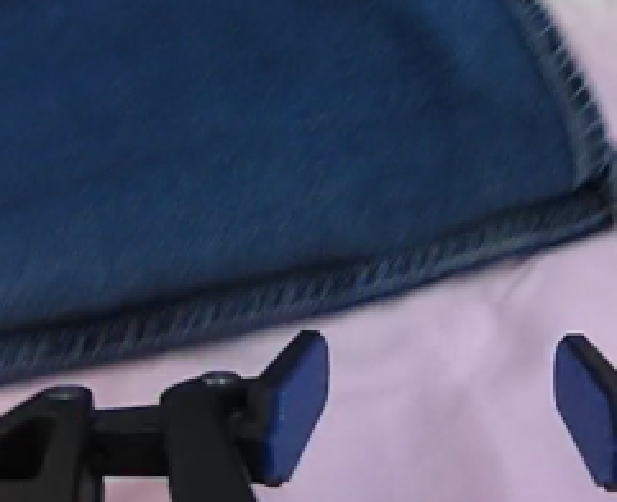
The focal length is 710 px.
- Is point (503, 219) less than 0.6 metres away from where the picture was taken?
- Yes.
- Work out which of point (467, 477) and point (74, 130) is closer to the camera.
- Point (467, 477).
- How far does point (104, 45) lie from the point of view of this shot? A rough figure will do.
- 0.26 metres.
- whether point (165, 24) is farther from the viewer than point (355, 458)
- Yes.
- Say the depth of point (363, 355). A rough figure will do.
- 0.22 metres.
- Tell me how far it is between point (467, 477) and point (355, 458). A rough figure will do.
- 0.03 metres.
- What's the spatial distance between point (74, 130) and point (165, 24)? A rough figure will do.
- 0.06 metres.
